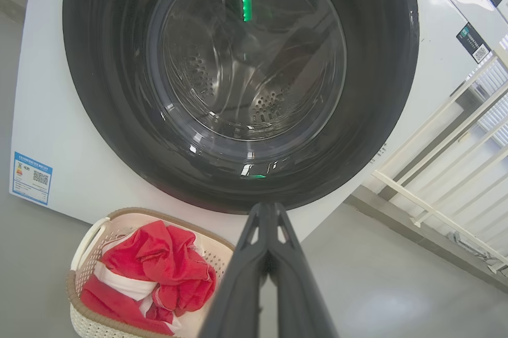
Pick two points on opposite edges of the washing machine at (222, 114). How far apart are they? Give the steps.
True size: about 71.2 cm
Endpoints: (14, 114), (430, 114)
Size in the image = 430 - 14 = 416 px
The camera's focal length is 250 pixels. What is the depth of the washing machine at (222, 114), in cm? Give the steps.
Depth = focal length * true size / size in the image = 250 * 71.2 / 416 = 42.8 cm
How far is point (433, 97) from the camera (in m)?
0.42
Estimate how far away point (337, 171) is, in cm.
47.6
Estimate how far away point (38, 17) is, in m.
0.33
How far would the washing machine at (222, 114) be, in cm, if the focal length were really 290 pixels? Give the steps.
Depth = focal length * true size / size in the image = 290 * 71.2 / 416 = 49.6 cm
